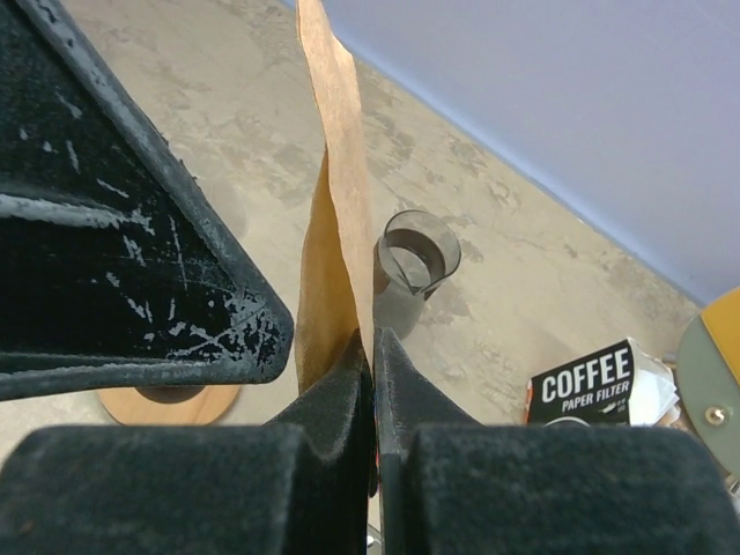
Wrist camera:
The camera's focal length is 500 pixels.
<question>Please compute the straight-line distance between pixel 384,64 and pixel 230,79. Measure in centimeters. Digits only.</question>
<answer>24.0</answer>
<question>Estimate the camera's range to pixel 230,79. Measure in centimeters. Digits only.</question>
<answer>63.8</answer>
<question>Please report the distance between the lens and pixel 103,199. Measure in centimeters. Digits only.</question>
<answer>6.6</answer>
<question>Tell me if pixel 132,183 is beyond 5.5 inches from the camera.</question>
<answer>nope</answer>
